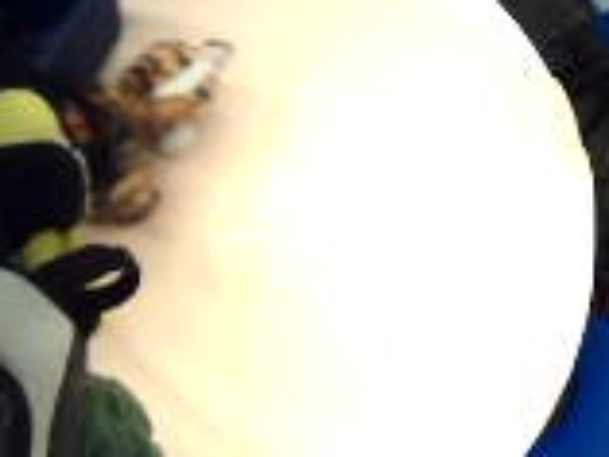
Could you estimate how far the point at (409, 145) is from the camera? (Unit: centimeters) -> 29.6 centimeters from the camera.
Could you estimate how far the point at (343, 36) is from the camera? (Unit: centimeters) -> 31.9 centimeters from the camera.
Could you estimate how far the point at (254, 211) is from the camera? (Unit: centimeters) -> 25.7 centimeters from the camera.
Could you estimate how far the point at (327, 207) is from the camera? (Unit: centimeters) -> 26.6 centimeters from the camera.
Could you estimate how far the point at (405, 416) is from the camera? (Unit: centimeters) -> 22.3 centimeters from the camera.
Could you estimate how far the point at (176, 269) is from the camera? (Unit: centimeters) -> 23.8 centimeters from the camera.
